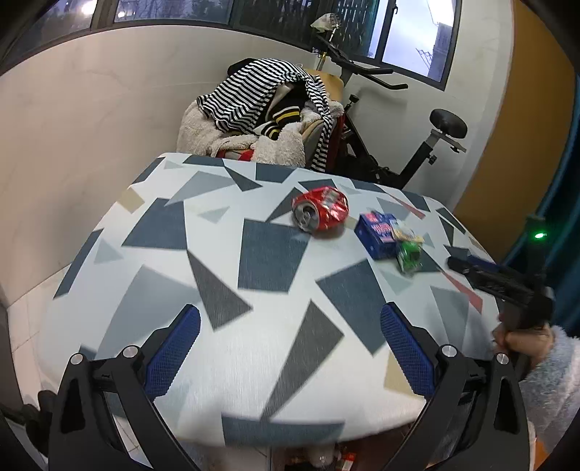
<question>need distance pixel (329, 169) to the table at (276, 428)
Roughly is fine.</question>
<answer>Roughly 108 centimeters.</answer>
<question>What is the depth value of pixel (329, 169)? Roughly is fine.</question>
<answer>Roughly 106 centimeters.</answer>
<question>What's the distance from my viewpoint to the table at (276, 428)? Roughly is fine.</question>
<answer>Roughly 15 centimeters.</answer>
